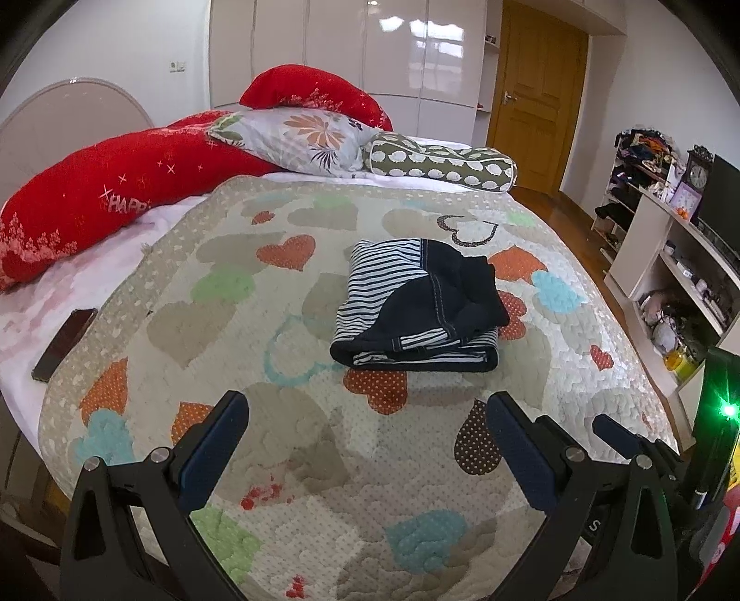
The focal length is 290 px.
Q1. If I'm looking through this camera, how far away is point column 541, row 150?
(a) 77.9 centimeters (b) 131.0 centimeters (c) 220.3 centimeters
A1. c

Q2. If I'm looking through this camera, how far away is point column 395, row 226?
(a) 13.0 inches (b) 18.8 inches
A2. b

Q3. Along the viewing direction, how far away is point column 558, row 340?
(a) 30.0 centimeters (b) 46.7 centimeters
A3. a

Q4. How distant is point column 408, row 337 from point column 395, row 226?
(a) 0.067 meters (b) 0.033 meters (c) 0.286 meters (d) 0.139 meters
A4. c

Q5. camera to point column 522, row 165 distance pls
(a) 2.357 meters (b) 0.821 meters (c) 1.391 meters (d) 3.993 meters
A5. a

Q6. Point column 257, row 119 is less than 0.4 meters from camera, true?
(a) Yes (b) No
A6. b

